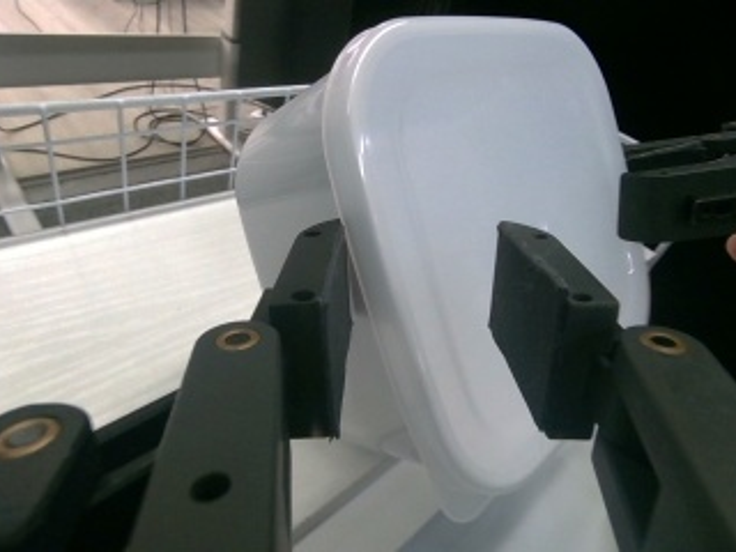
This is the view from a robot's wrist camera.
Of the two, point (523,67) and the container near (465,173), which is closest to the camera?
The container near (465,173)

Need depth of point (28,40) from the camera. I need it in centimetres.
Approximately 129.0 centimetres

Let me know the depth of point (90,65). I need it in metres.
Approximately 1.419 metres

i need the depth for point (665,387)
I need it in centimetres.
Approximately 6.2 centimetres

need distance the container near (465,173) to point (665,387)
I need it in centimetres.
Approximately 8.8 centimetres

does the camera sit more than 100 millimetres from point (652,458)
No

